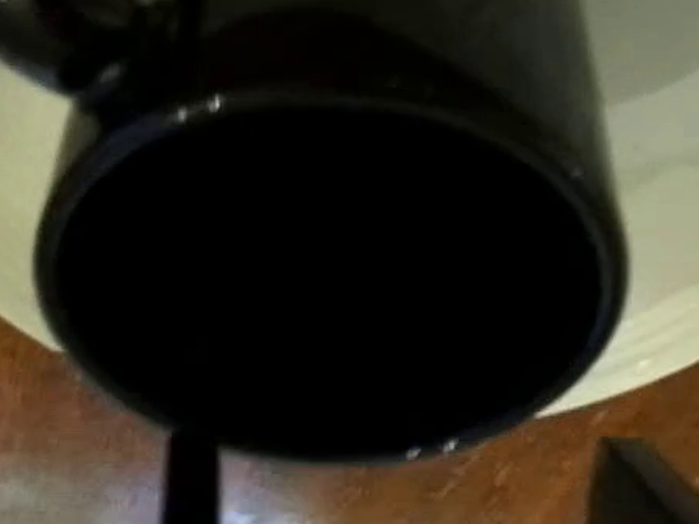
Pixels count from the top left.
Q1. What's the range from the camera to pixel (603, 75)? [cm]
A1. Somewhere near 25.2 cm.

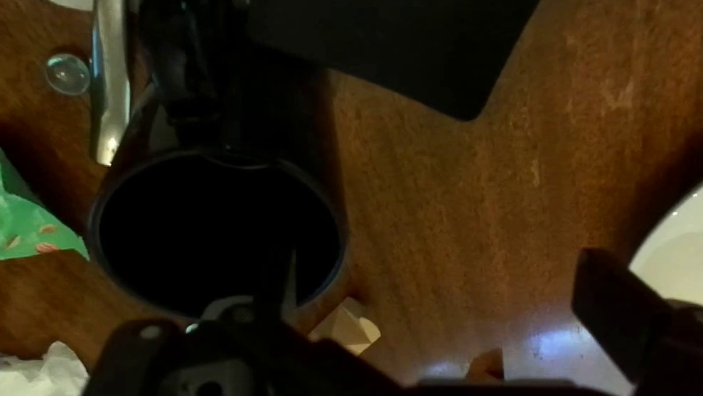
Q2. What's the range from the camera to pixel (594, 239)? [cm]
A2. Somewhere near 32.1 cm.

